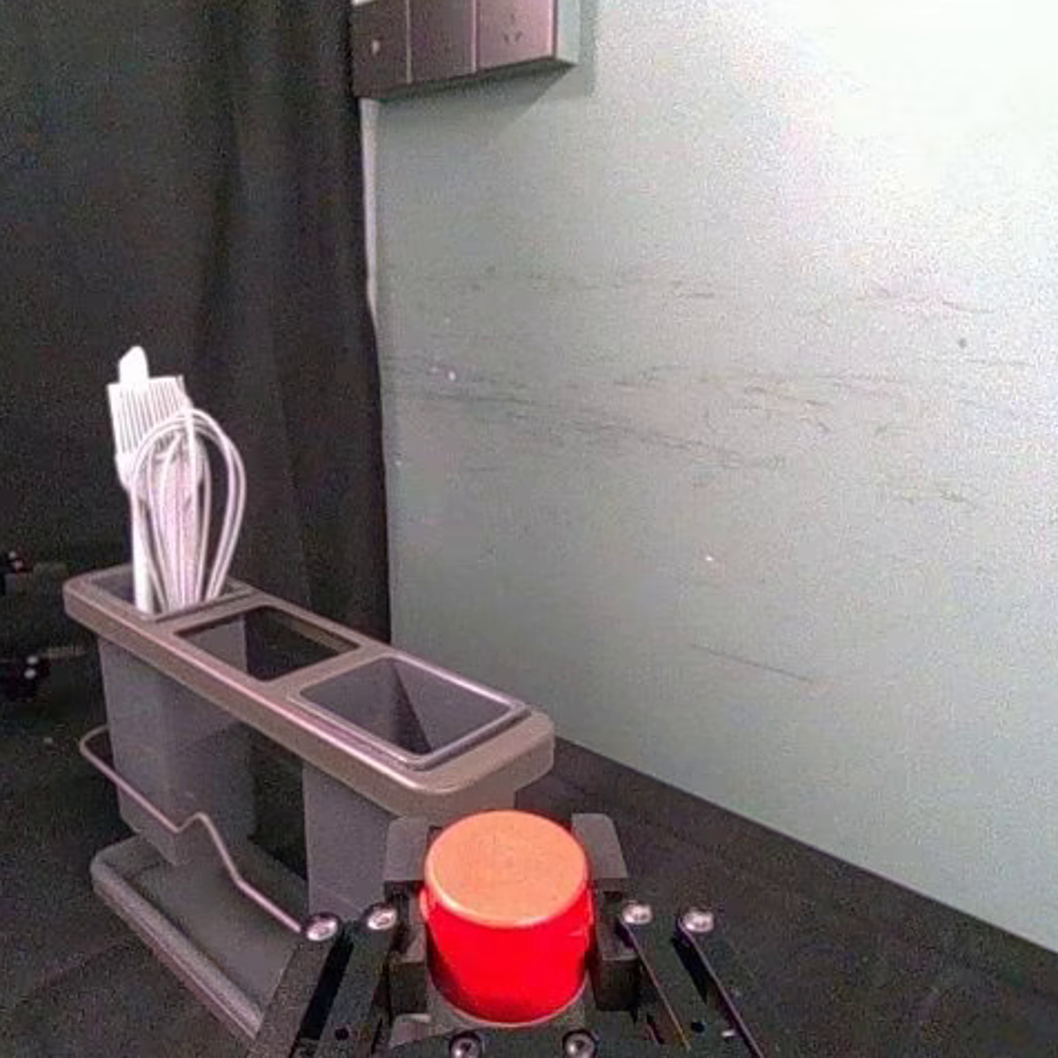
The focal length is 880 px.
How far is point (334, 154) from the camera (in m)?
0.927
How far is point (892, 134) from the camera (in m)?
0.625
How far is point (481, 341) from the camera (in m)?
0.931
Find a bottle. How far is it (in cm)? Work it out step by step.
Location: (507, 912)
Edge pixels: (426, 927), (594, 909)
Apparent size = sqrt((594 - 426)^2 + (927 - 909)^2) = 169 px
True size ≈ 2.5 cm
Distance = focal length * true size / apparent size = 880 * 2.5 / 169 = 13.0 cm
